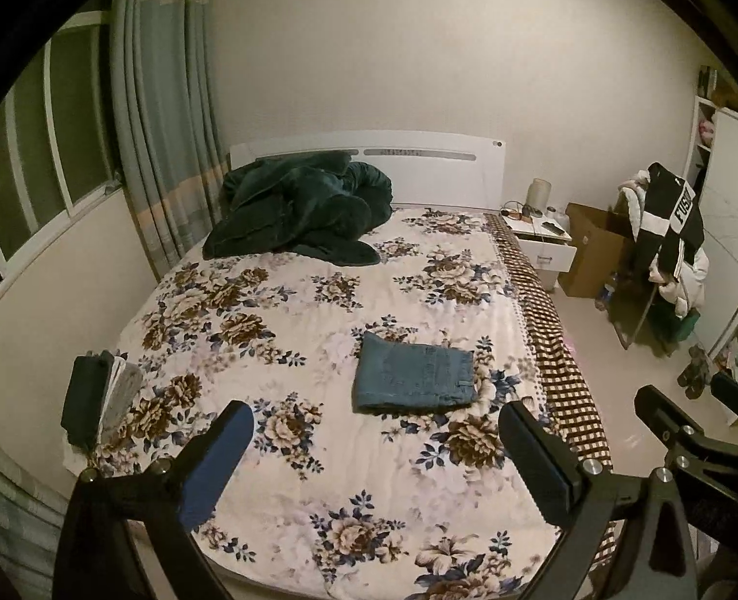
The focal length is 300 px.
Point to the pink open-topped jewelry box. I can't spot any pink open-topped jewelry box.
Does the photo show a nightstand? Yes.
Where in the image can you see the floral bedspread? (284,325)
